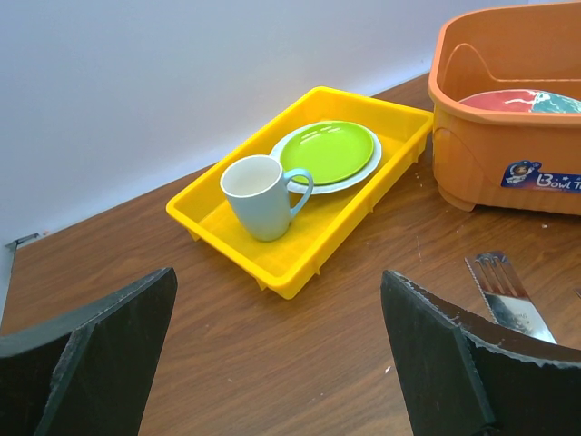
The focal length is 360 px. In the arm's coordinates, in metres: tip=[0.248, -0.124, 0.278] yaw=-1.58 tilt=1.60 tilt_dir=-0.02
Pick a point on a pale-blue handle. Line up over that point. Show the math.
Pale-blue handle: pixel (297, 172)
Spot straight below the gripper: (344, 433)
Offset right in the picture ≈ -0.022 m
Offset up in the picture ≈ 0.276 m
Picture right, in the arm's axes = (cos(yaw), sin(yaw)) = (cos(-1.58), sin(-1.58)) = (-0.009, -1.000)
Picture up, in the arm's axes = (-sin(yaw), cos(yaw)) = (1.000, -0.009)
Move = offset right × picture right + offset up × picture up = -0.022 × (-0.009, -1.000) + 0.276 × (1.000, -0.009) = (0.276, 0.020) m
Goal = tip + move = (0.248, -0.124) + (0.276, 0.020) = (0.524, -0.104) m
Length of the move = √(0.276² + 0.020²) = 0.277 m
Lined up before moving (within 0.02 m)? 0.277 ≥ 0.02, so no
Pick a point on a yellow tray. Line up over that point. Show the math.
Yellow tray: pixel (281, 262)
Spot straight below the gripper: (344, 433)
Offset right in the picture ≈ -0.064 m
Offset up in the picture ≈ 0.209 m
Picture right, in the arm's axes = (cos(yaw), sin(yaw)) = (cos(-1.58), sin(-1.58)) = (-0.009, -1.000)
Picture up, in the arm's axes = (-sin(yaw), cos(yaw)) = (1.000, -0.009)
Move = offset right × picture right + offset up × picture up = -0.064 × (-0.009, -1.000) + 0.209 × (1.000, -0.009) = (0.210, 0.062) m
Goal = tip + move = (0.248, -0.124) + (0.210, 0.062) = (0.458, -0.062) m
Length of the move = √(0.210² + 0.062²) = 0.219 m
Lined up before moving (within 0.02 m)? 0.219 ≥ 0.02, so no
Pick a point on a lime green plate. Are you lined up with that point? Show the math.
Lime green plate: pixel (331, 149)
Spot straight below the gripper: (344, 433)
Offset right in the picture ≈ 0.024 m (measured in the arm's xy plane; from this camera angle, the point appears left of the landing spot)
Offset up in the picture ≈ 0.388 m
Picture right, in the arm's axes = (cos(yaw), sin(yaw)) = (cos(-1.58), sin(-1.58)) = (-0.009, -1.000)
Picture up, in the arm's axes = (-sin(yaw), cos(yaw)) = (1.000, -0.009)
Move = offset right × picture right + offset up × picture up = 0.024 × (-0.009, -1.000) + 0.388 × (1.000, -0.009) = (0.388, -0.027) m
Goal = tip + move = (0.248, -0.124) + (0.388, -0.027) = (0.636, -0.151) m
Length of the move = √(0.388² + (-0.027)²) = 0.389 m
Lined up (within 0.02 m)? 0.389 ≥ 0.02, so no
